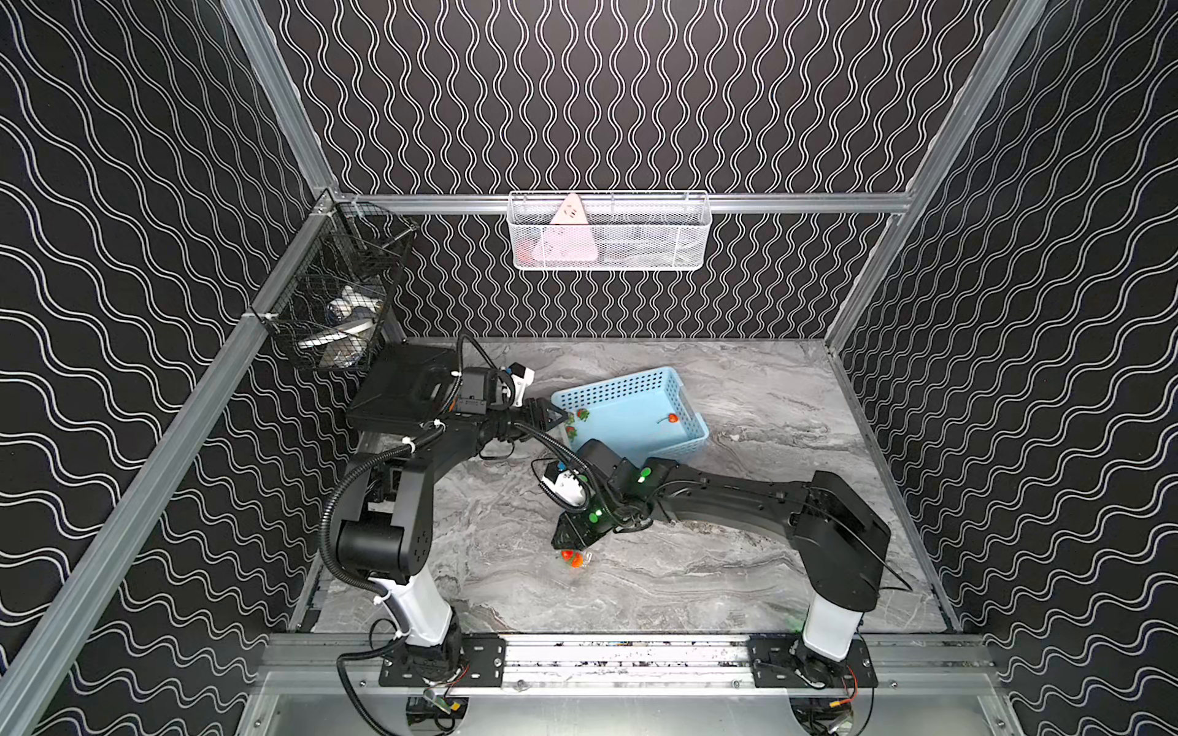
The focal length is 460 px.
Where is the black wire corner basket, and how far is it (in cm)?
(341, 275), 102.5 cm
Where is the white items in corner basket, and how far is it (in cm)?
(353, 314), 88.2 cm
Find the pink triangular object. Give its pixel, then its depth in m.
(568, 237), 0.874 m
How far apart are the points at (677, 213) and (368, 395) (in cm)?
78.4
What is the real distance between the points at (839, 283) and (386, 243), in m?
1.044
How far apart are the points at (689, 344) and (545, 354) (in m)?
0.383
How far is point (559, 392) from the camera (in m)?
1.016
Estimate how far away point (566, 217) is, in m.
0.902
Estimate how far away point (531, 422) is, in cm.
83.0
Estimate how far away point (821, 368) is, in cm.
116.8
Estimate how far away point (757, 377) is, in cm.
115.2
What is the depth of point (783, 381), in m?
1.155
